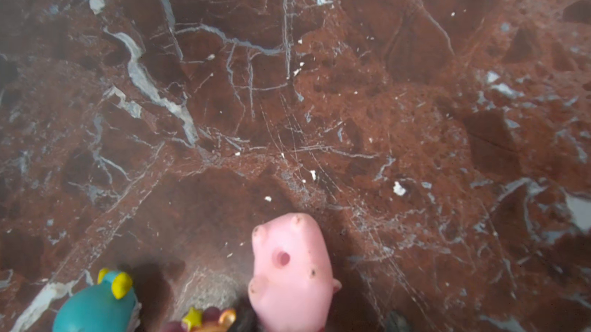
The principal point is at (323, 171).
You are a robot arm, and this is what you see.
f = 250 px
Operator: From the gripper's fingertips, what is the position of the teal figurine, in inches? Axes: x right, y down, z forward.
Robot: (-3.5, 0.1, 0.2)
Operator: Tell me the x, y, z offset in inches from the gripper's fingertips to the pink pig, along camera axes x right, y down, z forward.
Robot: (-0.3, -0.6, -0.2)
